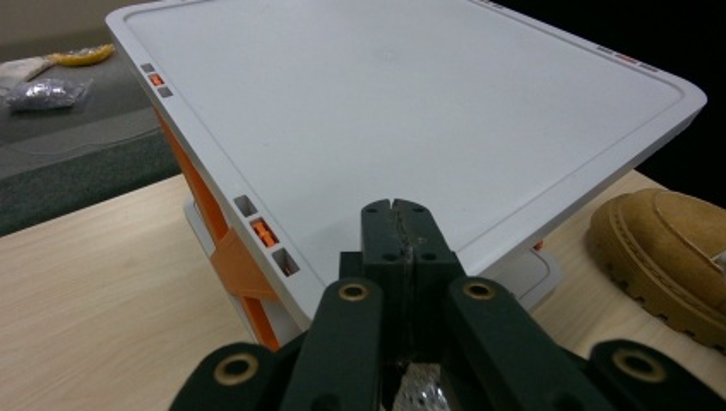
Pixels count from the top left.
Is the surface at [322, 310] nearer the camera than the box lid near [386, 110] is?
Yes.
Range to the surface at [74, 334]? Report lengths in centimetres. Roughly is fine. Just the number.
26
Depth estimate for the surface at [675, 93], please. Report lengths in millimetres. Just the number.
195
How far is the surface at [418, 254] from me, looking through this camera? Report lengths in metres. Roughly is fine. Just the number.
0.08
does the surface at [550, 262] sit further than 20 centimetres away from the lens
Yes.
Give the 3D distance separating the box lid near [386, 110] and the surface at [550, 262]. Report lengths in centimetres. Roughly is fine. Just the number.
22
